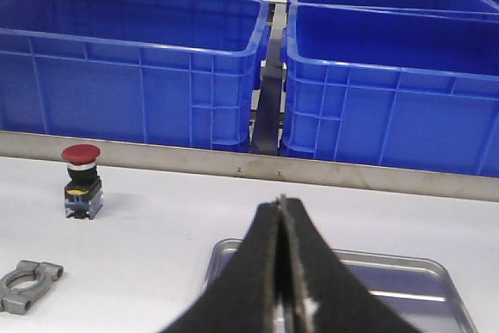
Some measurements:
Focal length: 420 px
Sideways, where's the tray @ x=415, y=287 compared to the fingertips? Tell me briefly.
Estimate: 13.1 cm right.
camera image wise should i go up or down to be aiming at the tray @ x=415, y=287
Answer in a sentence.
That's a move down.
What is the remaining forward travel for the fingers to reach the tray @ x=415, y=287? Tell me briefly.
Estimated 22.6 cm.
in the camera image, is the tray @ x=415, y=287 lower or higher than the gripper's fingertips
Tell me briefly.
The tray @ x=415, y=287 is lower in the camera image.
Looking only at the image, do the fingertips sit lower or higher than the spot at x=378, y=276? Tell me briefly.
The fingertips are higher in the image.
